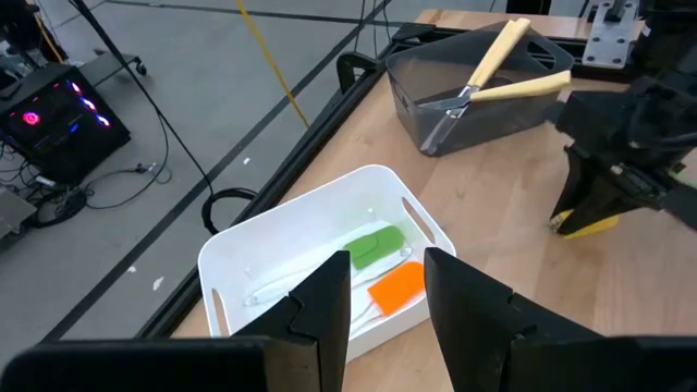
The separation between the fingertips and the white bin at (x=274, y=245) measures 265 millimeters.
